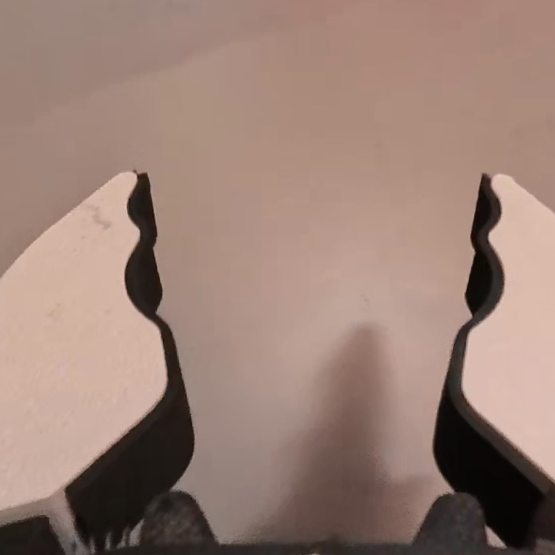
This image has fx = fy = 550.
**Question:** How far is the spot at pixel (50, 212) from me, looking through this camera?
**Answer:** approx. 20.0 centimeters

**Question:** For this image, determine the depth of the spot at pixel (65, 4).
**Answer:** approx. 23.5 centimeters

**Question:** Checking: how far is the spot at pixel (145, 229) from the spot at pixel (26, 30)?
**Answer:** approx. 16.1 centimeters

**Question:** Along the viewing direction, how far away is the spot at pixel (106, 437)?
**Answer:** approx. 7.2 centimeters

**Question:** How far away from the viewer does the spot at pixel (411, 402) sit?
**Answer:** approx. 18.6 centimeters

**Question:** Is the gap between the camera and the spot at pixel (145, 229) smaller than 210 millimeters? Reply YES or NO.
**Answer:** YES

